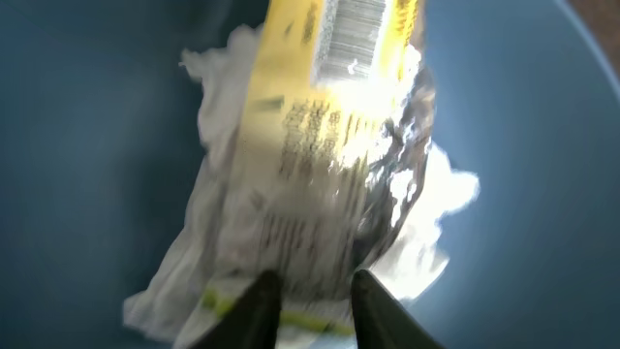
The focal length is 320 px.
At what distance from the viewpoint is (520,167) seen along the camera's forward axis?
11.2cm

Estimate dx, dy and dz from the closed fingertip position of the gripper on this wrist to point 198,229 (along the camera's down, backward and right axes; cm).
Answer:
(-1.7, -0.4, -3.5)

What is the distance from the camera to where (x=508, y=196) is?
116mm

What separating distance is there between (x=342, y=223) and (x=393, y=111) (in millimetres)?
35

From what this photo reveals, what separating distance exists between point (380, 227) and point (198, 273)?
58 mm

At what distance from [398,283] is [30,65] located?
0.425 feet

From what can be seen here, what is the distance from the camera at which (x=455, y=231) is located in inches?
4.93

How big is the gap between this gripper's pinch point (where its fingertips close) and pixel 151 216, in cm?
6.6

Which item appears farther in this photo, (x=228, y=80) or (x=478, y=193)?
(x=478, y=193)

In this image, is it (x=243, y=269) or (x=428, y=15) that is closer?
(x=243, y=269)

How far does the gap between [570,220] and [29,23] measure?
0.566ft

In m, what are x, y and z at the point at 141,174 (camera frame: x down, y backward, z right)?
(-0.001, -0.119, -0.065)

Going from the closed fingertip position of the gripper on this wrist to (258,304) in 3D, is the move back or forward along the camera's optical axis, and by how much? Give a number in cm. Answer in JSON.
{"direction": "back", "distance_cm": 2.5}

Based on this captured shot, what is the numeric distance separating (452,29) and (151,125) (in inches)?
4.62

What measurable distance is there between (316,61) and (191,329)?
0.089 m

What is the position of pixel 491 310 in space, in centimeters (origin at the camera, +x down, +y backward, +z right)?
(4.8, -11.1, 6.4)

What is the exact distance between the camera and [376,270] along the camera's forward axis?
0.099 meters

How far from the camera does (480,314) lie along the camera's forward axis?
0.113m

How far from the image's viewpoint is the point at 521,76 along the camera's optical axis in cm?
10.4

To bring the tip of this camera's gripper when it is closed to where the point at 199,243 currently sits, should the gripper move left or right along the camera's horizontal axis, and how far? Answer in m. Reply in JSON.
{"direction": "left", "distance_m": 0.035}

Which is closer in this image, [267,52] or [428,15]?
[267,52]

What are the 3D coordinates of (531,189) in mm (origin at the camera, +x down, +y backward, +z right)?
(5, -110, 77)

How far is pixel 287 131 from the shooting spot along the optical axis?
8.9cm

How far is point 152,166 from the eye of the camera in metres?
0.120

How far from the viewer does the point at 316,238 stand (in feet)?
0.291
